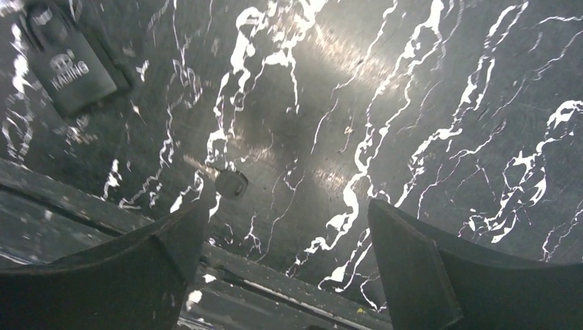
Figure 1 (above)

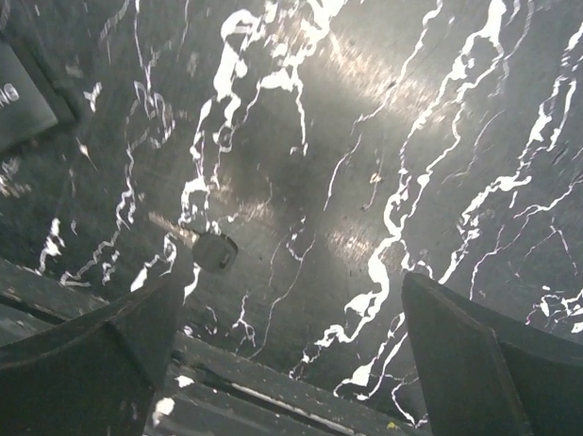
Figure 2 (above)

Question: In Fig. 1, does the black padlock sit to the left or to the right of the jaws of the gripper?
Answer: Left.

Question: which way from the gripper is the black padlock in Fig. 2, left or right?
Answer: Left.

